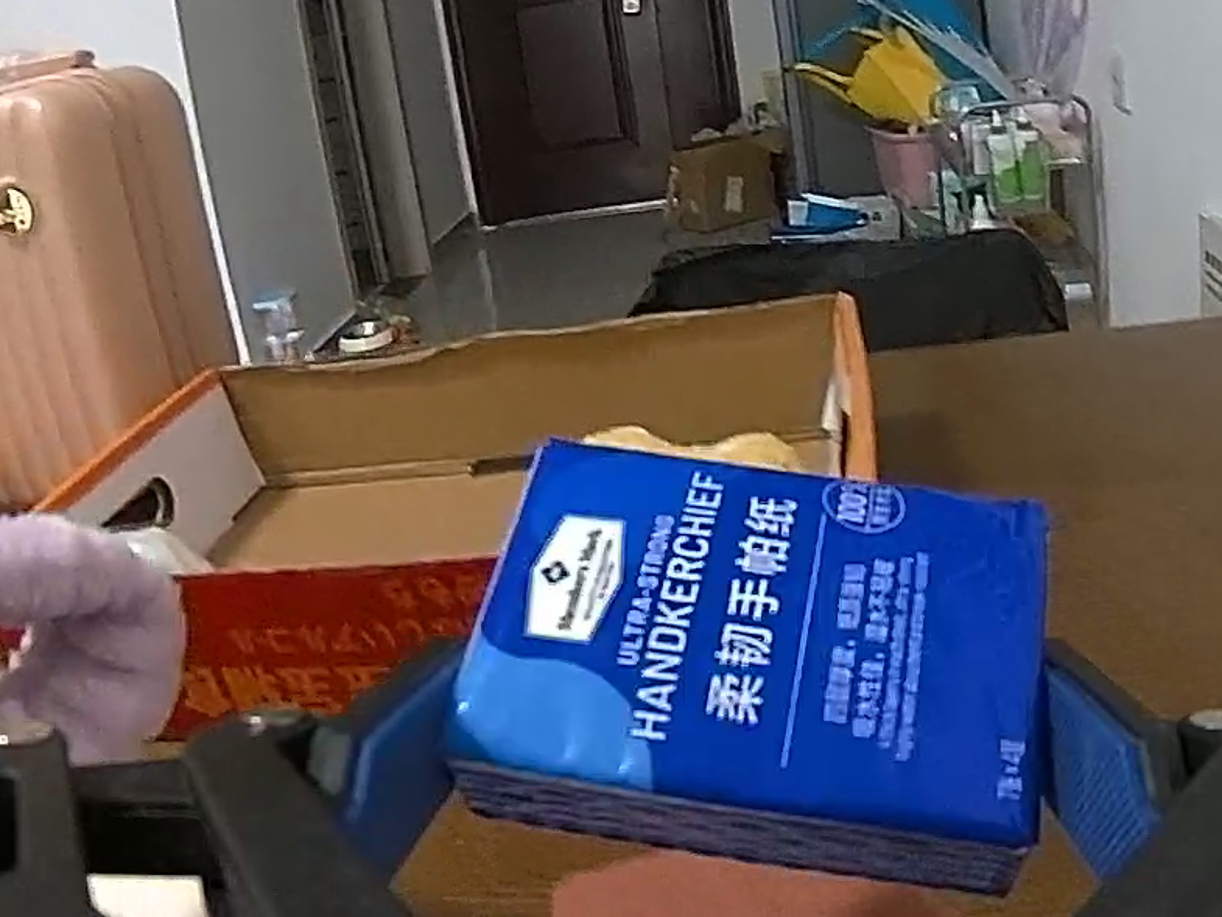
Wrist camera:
Side to side, the width of the blue tissue pack near (707, 659) is about 6 centimeters.
The distance from the camera to the blue tissue pack near (707, 659) comes out to 13 centimeters.
